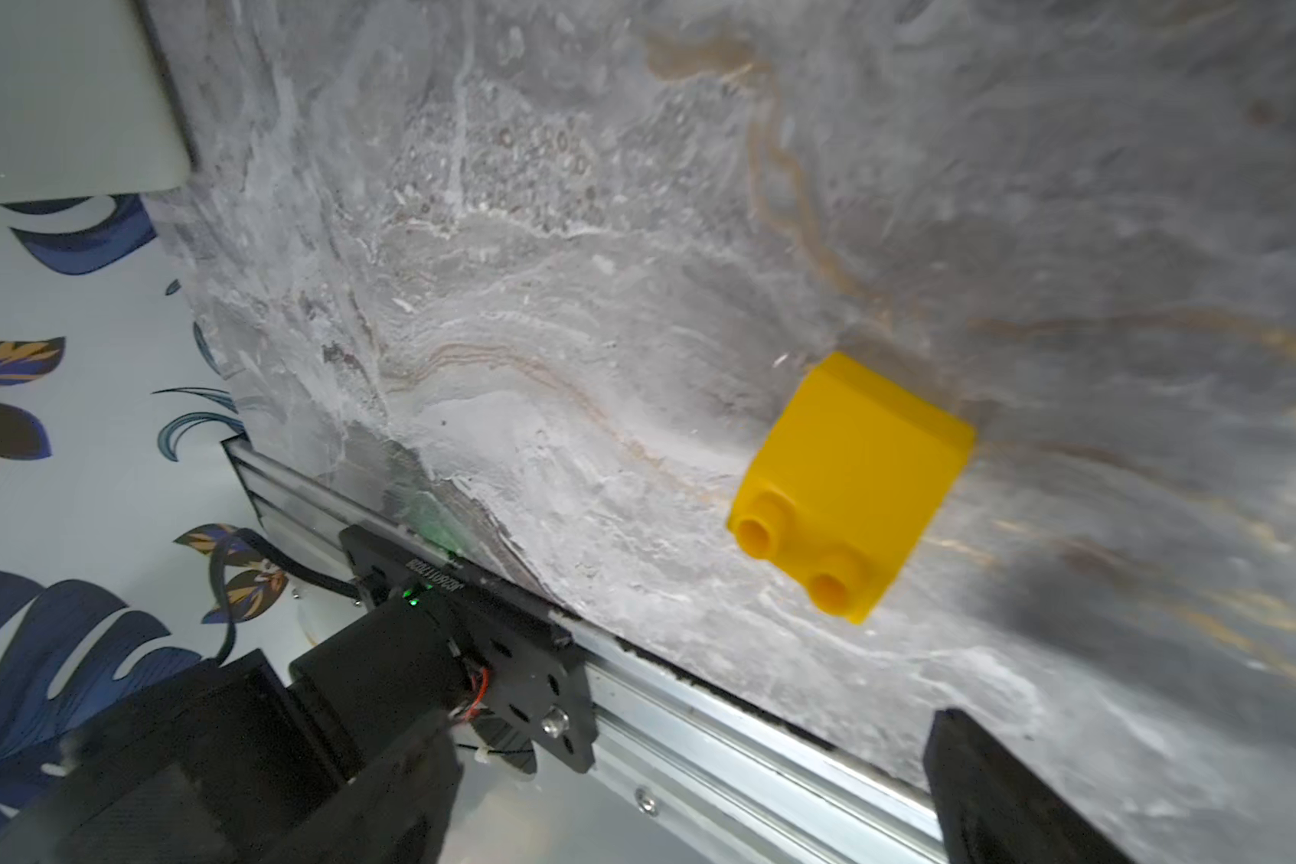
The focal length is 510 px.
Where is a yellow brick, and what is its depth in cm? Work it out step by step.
Position in the image: (850, 484)
Endpoints: (789, 575), (906, 388)
Apparent span = √((906 − 789)² + (575 − 388)²) = 221 px
Actual span ≈ 4.0 cm
Depth = focal length × actual span ÷ apparent span = 510 × 4.0 ÷ 221 = 9.2 cm
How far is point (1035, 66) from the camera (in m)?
0.075
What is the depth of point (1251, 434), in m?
0.077
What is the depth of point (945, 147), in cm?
8.5
